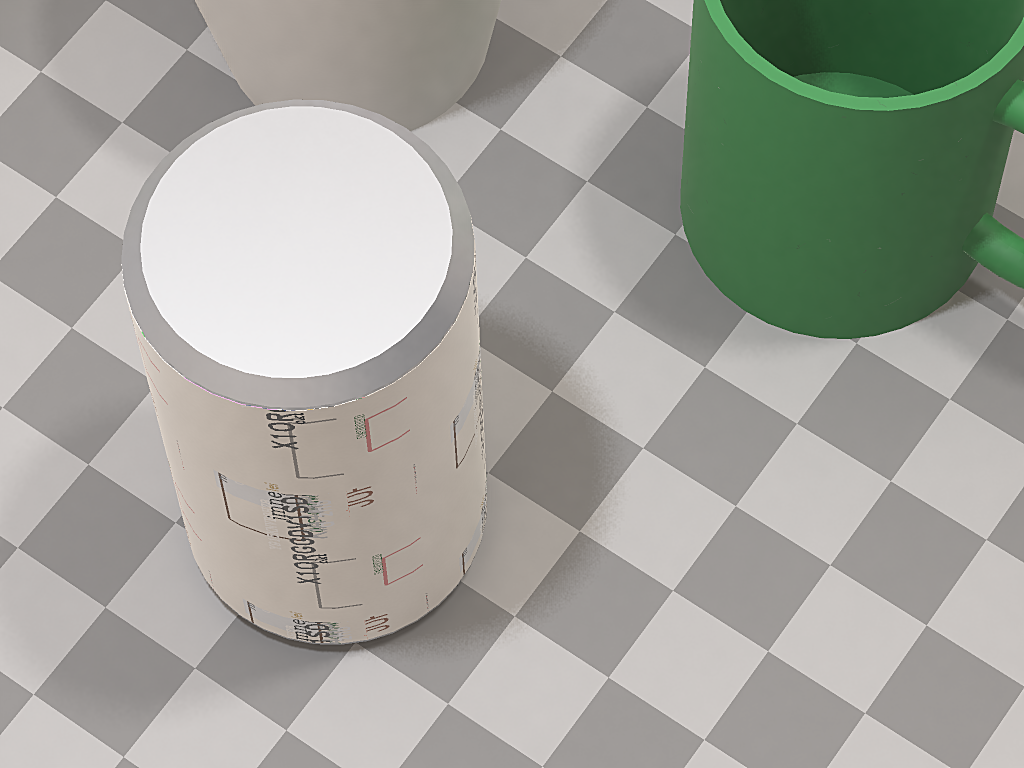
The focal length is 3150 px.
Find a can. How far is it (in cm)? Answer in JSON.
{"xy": [314, 365], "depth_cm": 57.3}
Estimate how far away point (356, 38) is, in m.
0.680
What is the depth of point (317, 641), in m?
0.674
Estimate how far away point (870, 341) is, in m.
0.712
